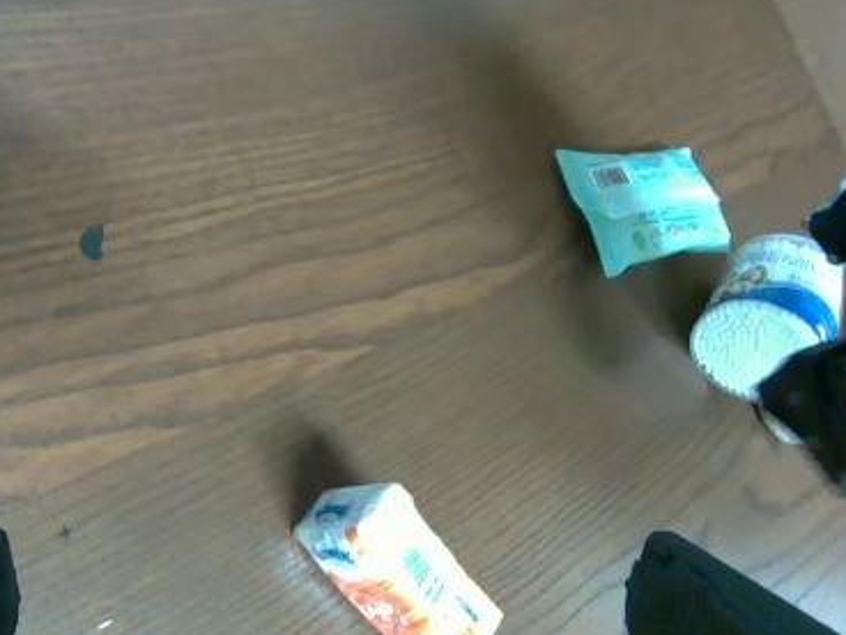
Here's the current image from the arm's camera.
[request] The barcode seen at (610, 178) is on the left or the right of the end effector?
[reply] From what I can see, right.
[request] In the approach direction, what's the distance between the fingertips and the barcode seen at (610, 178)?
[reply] It's 0.391 m.
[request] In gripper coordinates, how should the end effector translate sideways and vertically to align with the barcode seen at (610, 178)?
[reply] Move the gripper 0.179 m to the right and 0.063 m down.
